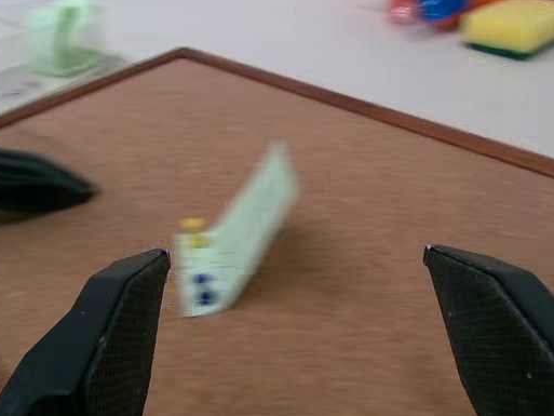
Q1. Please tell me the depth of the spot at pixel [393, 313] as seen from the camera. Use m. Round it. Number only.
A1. 0.17

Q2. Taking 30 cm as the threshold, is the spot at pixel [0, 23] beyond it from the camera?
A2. Yes

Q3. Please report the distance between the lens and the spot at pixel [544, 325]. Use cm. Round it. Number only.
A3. 7

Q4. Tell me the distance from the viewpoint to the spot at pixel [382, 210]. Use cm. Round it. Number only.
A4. 22

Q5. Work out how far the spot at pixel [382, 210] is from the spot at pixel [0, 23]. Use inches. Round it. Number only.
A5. 24

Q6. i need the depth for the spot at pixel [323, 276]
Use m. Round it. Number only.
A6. 0.19

